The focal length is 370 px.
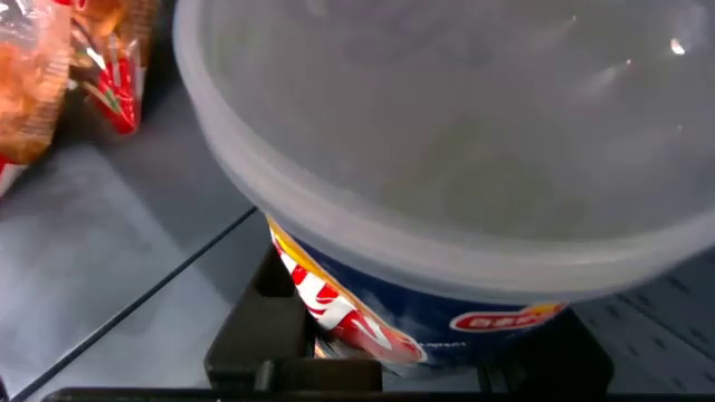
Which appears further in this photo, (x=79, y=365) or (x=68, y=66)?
(x=68, y=66)

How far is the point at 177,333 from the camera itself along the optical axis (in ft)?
0.800

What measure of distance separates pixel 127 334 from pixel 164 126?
0.192m

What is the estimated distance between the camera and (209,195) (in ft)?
0.996

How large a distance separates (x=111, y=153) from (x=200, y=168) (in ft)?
0.289

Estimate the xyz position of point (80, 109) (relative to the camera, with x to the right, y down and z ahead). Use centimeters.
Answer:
(-27.1, -9.2, 36.3)

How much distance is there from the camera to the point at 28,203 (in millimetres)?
307

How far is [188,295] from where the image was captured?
0.846ft

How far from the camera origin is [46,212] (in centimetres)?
30.2

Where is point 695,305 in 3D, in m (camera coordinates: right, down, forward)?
(0.152, 0.046, 0.165)

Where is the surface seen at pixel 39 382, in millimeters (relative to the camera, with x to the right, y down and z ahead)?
(-197, 112, 231)

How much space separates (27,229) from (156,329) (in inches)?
5.96

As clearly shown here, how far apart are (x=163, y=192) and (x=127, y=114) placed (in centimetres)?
8.6

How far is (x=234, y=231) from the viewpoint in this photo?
284mm

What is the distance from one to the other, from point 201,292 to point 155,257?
4.9 cm

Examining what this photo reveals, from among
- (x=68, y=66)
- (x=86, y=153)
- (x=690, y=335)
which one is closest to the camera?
(x=690, y=335)

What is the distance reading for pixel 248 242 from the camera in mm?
278

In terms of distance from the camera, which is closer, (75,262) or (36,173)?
(75,262)

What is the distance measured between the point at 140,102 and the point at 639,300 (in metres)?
0.394

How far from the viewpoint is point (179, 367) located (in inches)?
9.12

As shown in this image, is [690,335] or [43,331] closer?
[690,335]

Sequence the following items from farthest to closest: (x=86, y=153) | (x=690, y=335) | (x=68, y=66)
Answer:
(x=86, y=153), (x=68, y=66), (x=690, y=335)

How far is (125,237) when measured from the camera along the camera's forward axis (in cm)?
28.6
